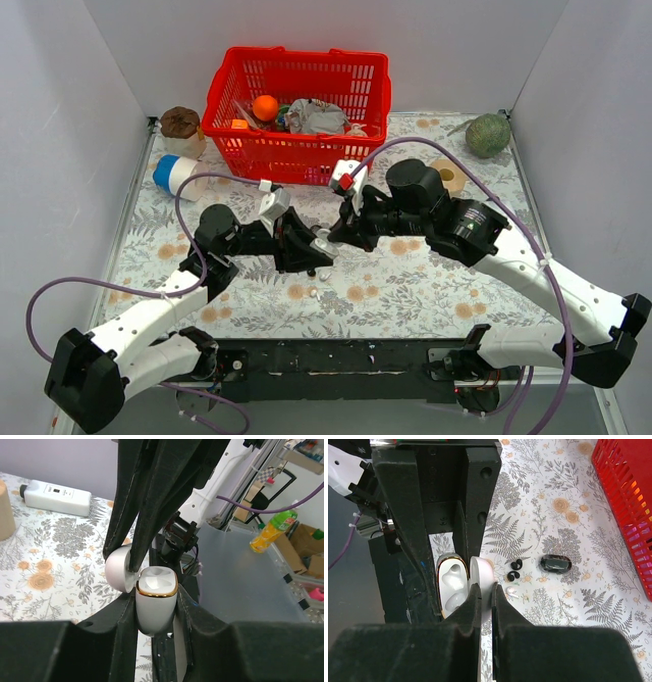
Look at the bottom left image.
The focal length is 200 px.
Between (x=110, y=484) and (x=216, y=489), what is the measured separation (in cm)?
40.7

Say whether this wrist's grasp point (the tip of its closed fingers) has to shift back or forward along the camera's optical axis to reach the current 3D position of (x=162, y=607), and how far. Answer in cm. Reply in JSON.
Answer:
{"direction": "back", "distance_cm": 4.5}

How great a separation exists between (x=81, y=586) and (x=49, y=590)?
0.06 m

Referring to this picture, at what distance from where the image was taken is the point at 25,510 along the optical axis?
0.53 m

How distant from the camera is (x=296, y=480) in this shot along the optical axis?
7.053 ft

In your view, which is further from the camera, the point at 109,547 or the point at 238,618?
the point at 238,618

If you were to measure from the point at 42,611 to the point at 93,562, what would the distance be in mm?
158

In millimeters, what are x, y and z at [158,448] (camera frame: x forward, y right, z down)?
(92, 0, -53)

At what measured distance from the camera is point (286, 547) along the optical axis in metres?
1.90

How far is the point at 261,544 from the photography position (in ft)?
2.46

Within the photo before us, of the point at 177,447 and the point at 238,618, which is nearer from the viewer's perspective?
the point at 177,447

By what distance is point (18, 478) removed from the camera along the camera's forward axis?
605 millimetres

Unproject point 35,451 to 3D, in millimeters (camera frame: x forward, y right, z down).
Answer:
(601, -376, -338)

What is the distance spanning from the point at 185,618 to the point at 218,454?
10.3 cm

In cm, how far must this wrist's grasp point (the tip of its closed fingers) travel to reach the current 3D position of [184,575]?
41.0

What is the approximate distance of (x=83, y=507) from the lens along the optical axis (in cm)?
56.1

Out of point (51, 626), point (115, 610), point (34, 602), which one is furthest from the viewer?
point (34, 602)

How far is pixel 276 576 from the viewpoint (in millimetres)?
713

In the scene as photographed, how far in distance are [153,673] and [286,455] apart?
73.1cm

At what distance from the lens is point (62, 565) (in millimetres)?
448

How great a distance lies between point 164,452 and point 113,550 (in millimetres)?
56

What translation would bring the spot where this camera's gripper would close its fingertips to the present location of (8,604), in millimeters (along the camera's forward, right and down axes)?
(207, -270, 59)

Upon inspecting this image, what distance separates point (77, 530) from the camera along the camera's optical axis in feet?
1.77

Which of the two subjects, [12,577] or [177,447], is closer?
[177,447]

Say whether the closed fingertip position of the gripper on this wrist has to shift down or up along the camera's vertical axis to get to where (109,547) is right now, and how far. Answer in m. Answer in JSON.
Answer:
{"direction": "up", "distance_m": 0.026}

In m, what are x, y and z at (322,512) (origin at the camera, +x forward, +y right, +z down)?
(2.025, 1.700, -0.513)

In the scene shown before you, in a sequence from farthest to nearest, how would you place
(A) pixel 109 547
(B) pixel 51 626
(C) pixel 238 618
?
(C) pixel 238 618, (A) pixel 109 547, (B) pixel 51 626
